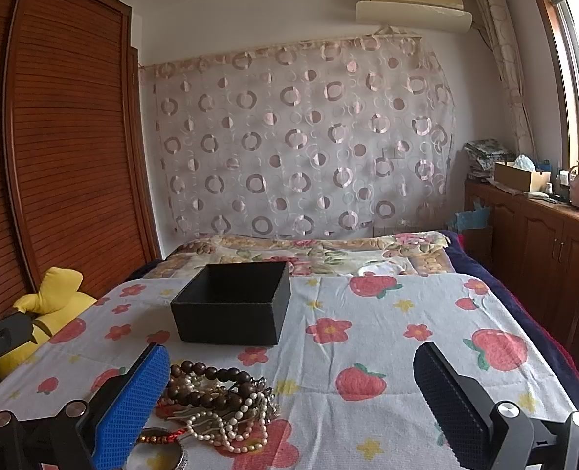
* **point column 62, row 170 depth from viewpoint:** 0.85m.
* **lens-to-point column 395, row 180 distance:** 2.08m.
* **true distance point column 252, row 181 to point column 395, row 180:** 1.05m.
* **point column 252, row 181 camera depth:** 2.21m.
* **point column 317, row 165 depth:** 2.13m.
